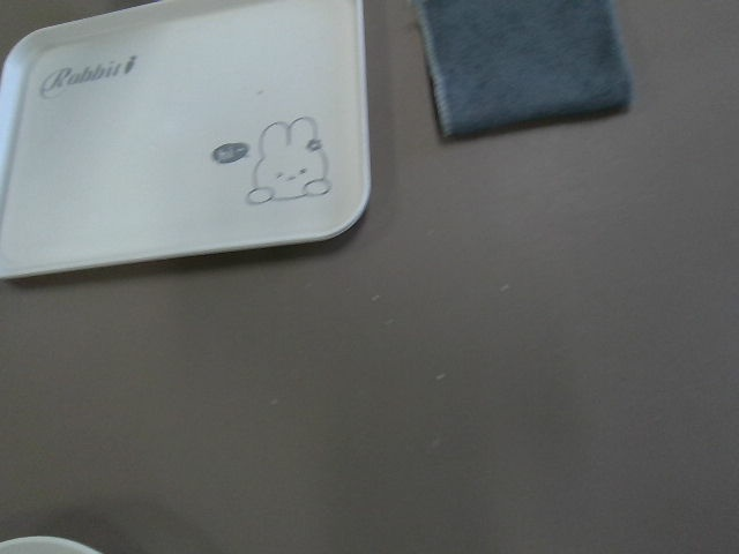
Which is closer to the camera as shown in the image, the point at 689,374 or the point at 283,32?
the point at 689,374

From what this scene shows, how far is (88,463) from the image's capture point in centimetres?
34.4

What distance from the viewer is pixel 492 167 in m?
0.349

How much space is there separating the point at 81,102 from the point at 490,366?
381 mm

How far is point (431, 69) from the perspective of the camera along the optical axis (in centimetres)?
37.6

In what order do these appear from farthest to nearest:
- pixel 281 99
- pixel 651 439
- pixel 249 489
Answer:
pixel 281 99, pixel 249 489, pixel 651 439

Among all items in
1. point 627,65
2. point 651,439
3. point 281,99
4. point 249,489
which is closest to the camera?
point 651,439

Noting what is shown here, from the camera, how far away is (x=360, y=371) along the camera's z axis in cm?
32.7

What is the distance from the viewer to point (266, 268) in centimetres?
35.9

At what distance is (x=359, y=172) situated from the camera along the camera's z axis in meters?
0.363

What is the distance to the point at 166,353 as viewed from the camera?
355mm

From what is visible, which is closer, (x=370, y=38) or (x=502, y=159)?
(x=502, y=159)

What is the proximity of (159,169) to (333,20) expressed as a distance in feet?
0.567

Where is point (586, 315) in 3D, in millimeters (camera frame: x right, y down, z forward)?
(125, 24, 311)

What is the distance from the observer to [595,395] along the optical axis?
0.298 m

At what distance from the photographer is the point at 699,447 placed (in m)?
0.280

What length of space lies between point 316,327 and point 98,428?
0.523ft

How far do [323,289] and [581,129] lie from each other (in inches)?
7.70

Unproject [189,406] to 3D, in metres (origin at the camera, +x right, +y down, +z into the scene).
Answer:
(-0.116, 0.084, 0.342)

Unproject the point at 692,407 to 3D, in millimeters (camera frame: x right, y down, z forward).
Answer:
(173, 71, 286)

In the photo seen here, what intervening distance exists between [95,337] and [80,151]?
0.503 ft

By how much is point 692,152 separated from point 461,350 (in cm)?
18.7

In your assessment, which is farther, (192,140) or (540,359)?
(192,140)
